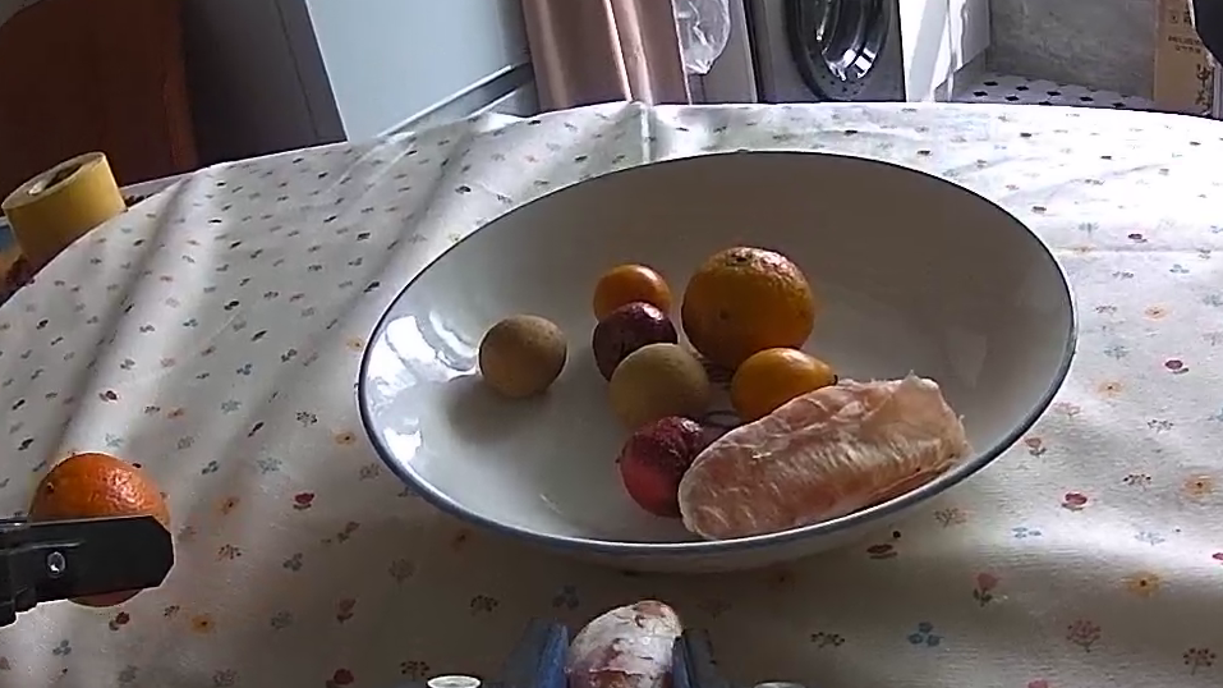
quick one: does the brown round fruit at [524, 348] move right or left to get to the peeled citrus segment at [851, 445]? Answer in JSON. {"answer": "right"}
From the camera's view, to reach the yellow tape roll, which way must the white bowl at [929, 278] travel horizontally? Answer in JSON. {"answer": "left"}
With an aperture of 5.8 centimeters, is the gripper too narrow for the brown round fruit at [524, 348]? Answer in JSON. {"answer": false}
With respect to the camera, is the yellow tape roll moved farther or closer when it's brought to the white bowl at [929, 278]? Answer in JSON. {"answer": "closer"}
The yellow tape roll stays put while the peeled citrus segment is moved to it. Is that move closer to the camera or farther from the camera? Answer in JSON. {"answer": "farther"}
